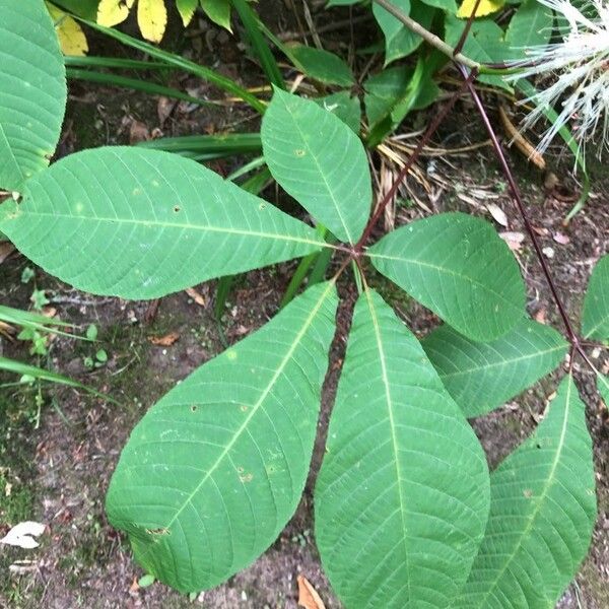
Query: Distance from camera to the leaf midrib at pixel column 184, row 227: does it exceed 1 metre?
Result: nope
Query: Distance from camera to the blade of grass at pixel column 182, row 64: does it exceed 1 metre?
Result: nope
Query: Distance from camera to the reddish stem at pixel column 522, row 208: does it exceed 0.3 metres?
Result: yep
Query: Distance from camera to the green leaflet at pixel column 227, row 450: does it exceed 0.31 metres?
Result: yep
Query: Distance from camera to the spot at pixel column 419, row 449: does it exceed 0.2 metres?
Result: yep
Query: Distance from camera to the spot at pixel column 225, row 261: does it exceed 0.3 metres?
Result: yep
